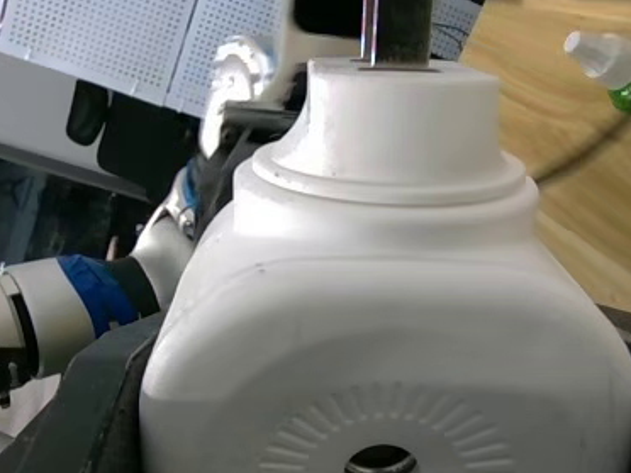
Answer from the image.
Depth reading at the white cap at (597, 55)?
37.6 cm.

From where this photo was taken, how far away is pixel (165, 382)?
6.9 cm.

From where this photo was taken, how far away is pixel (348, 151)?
7.2 cm.

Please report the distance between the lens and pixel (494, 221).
7.2 cm.

